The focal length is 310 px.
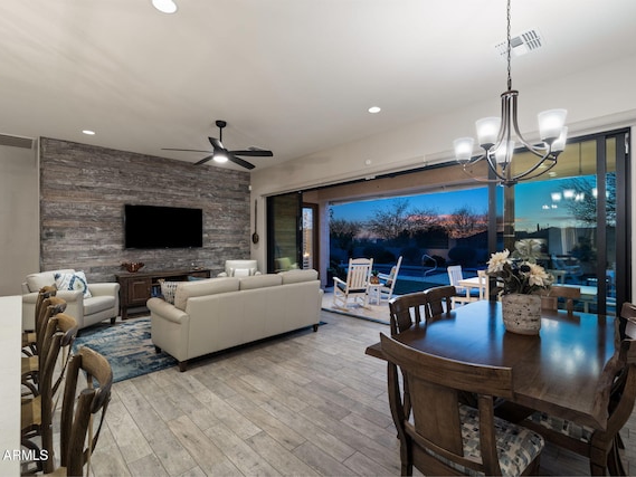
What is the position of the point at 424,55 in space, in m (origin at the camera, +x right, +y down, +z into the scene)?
(0.94, -1.61, 2.71)

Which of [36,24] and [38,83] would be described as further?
[38,83]

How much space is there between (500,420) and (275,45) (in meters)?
2.99

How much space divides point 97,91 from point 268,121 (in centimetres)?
191

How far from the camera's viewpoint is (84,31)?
2470 mm

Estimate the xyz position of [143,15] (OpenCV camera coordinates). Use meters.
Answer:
(-1.26, -1.61, 2.28)

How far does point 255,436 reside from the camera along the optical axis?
2.12 meters

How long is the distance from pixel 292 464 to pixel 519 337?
1517mm

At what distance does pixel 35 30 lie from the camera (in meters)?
2.47

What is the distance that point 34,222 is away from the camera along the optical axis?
18.8ft

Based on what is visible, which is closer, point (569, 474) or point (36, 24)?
point (569, 474)

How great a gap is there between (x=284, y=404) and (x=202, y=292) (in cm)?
143

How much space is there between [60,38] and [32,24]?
18cm

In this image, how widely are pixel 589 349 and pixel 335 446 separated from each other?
1554mm

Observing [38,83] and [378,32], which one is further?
[38,83]

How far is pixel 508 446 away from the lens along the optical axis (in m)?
1.28

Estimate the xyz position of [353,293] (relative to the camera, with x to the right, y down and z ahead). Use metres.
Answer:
(0.68, 1.03, 5.84)

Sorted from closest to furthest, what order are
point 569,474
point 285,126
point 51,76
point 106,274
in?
point 569,474
point 51,76
point 285,126
point 106,274

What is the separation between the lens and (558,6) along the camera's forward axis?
2.13 meters

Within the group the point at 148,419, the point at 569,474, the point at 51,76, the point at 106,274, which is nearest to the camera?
the point at 569,474

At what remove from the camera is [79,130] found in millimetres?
4664

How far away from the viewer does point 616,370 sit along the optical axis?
3.73ft

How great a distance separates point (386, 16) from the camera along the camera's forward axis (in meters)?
2.26
